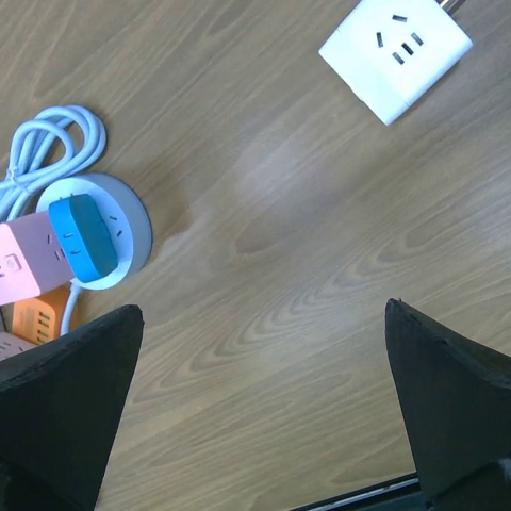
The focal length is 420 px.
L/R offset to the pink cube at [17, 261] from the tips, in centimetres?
left 18.6
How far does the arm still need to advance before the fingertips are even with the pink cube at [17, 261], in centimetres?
11.6
